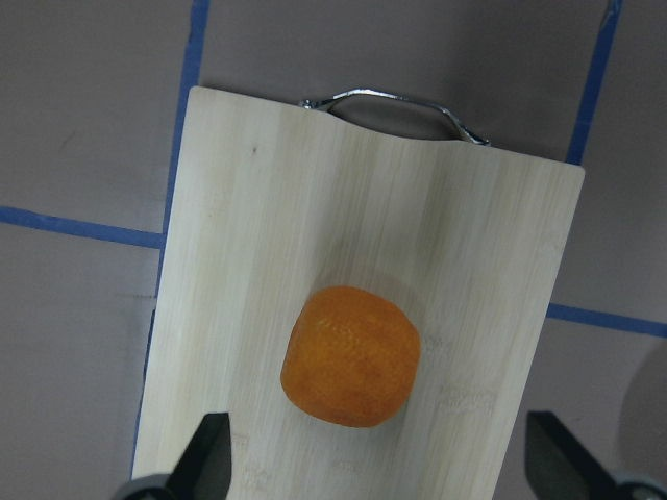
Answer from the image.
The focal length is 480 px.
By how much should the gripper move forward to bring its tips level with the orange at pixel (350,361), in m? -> 0.047 meters
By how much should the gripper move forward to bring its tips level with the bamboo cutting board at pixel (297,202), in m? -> 0.099 meters
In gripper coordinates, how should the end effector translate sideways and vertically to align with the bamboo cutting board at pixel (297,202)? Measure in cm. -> 3.3 centimeters to the left; 7.3 centimeters up
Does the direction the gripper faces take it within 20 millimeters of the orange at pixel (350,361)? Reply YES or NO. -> YES
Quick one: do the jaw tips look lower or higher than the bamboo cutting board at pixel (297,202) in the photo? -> lower
